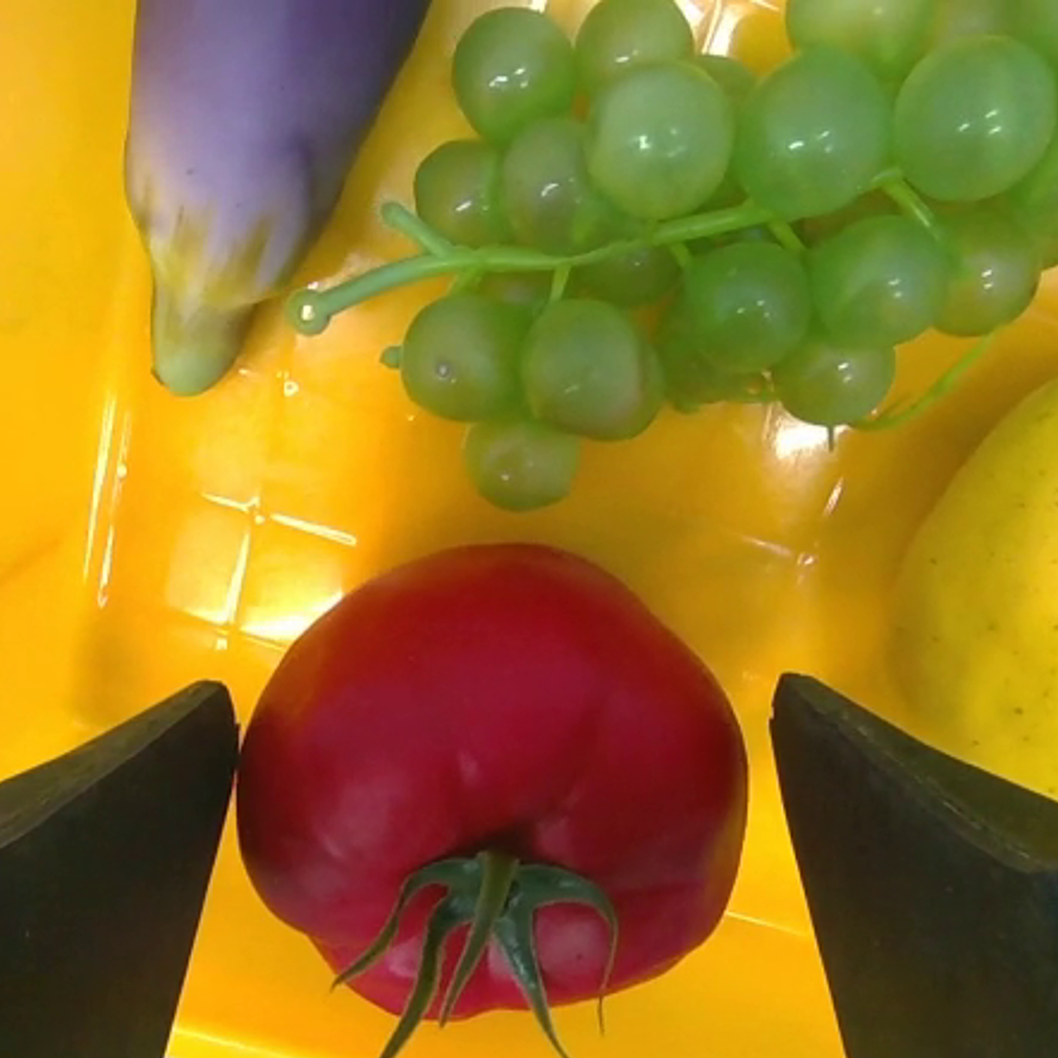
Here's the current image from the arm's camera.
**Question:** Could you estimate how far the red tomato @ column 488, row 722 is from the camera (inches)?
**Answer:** 4.8 inches.

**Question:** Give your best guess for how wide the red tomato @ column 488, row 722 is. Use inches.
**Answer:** 2.7 inches.

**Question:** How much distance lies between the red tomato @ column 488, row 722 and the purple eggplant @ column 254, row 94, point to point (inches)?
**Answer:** 3.5 inches.

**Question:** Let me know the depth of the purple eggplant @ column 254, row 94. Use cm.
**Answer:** 12.4 centimeters.

